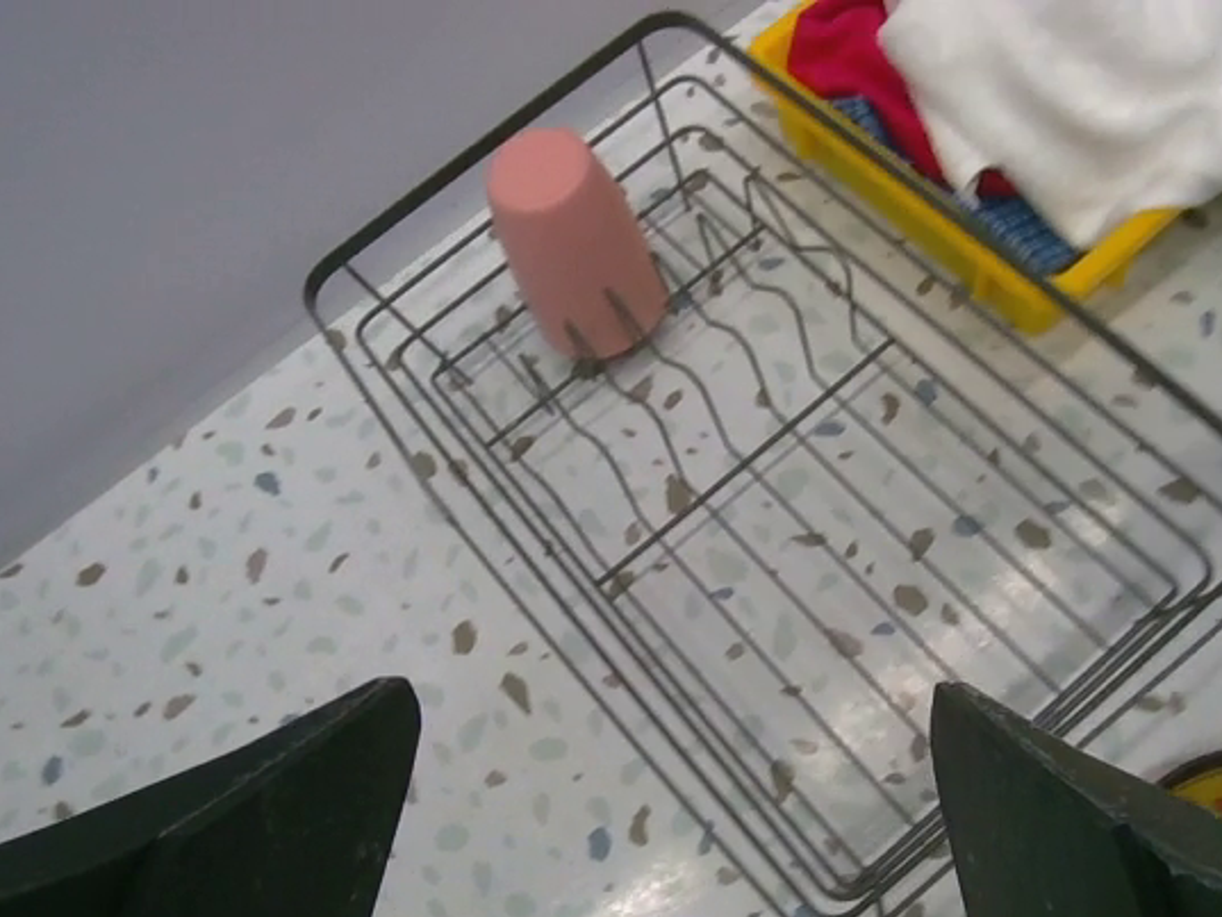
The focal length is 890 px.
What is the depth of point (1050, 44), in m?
0.429
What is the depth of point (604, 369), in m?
0.528
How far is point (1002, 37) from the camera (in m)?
0.430
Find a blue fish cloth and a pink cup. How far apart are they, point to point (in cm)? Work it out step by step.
Blue fish cloth: pixel (1011, 217), depth ≈ 48.3 cm
Pink cup: pixel (572, 237), depth ≈ 42.3 cm
Gap across the image ≈ 23.3 cm
Depth gap = 48.3 - 42.3 = 6.0 cm
Total distance = sqrt(gap across the image^2 + depth gap^2) = sqrt(23.3^2 + 6.0^2) = 24.1 cm
